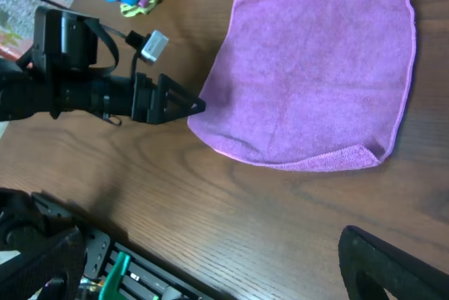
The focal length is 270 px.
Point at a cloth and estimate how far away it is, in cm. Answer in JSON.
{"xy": [307, 87], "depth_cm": 37.9}
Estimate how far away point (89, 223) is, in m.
0.47
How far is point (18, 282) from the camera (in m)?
0.06
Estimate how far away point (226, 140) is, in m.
0.40
